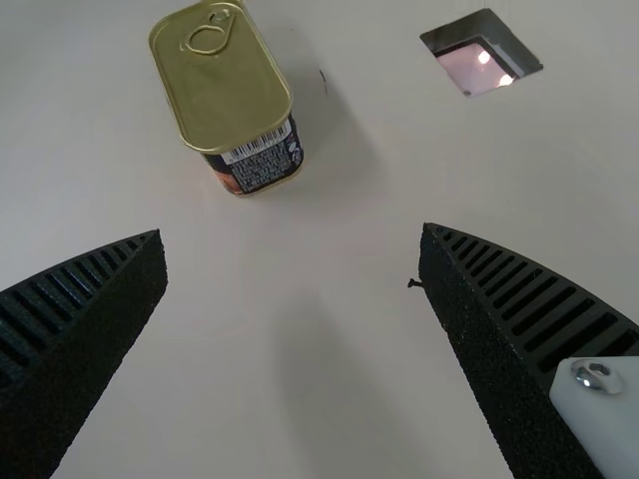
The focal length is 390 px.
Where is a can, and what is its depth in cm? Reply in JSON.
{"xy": [230, 97], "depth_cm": 19.3}
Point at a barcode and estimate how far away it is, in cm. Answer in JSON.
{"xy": [274, 137], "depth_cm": 18.9}
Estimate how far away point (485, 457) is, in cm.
16.2
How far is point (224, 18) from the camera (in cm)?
21.6
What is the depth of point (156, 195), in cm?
23.4
